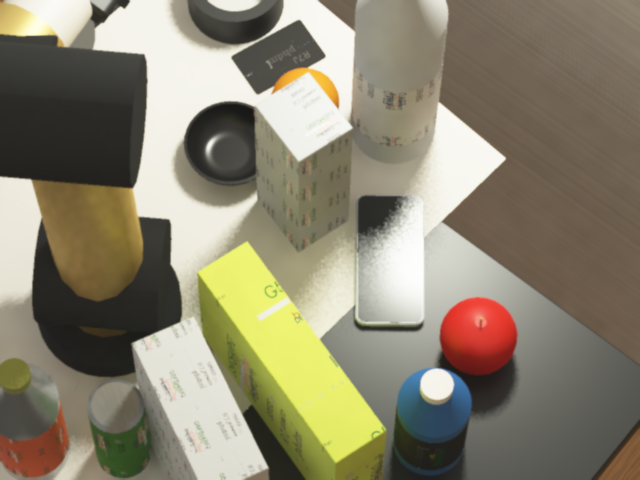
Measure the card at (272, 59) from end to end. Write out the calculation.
Physical size: about 8.5 cm
Opposite edges: (244, 75), (313, 37)
Apparent size = sqrt((313 - 244)^2 + (75 - 37)^2) = 79 px
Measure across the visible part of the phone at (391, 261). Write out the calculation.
Physical size: about 6.7 cm
Opposite edges: (356, 261), (423, 261)
Apparent size = 423 - 356 = 67 px
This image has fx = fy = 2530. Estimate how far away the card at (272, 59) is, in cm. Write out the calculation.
Depth = focal length * physical size / apparent size = 2530 * 8.5 / 79 = 272.2 cm
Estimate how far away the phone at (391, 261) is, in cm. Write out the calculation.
Depth = focal length * physical size / apparent size = 2530 * 6.7 / 67 = 253.0 cm
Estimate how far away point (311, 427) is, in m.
2.30
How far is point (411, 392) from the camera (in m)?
2.35
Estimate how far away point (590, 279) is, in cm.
332.2
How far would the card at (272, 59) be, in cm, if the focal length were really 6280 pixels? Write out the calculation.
Depth = focal length * physical size / apparent size = 6280 * 8.5 / 79 = 675.7 cm
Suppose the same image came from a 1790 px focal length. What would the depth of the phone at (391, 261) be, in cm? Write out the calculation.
Depth = focal length * physical size / apparent size = 1790 * 6.7 / 67 = 179.0 cm
